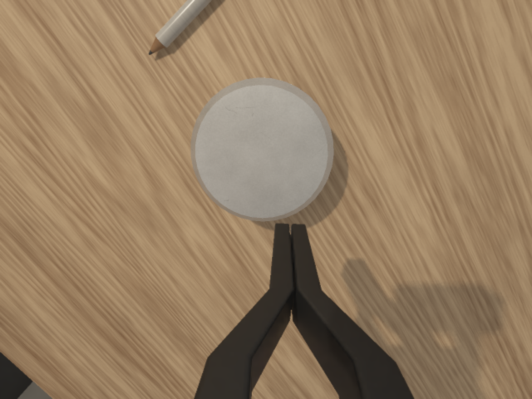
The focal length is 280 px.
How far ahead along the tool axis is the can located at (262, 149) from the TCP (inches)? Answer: 2.6 inches more.
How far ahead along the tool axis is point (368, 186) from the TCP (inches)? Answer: 3.5 inches more.
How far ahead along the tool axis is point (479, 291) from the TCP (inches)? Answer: 2.4 inches more.
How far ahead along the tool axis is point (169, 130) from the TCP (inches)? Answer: 4.1 inches more.
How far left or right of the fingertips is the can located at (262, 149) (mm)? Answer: I'd say 12 millimeters to the left.
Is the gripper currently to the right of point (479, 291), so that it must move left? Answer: no
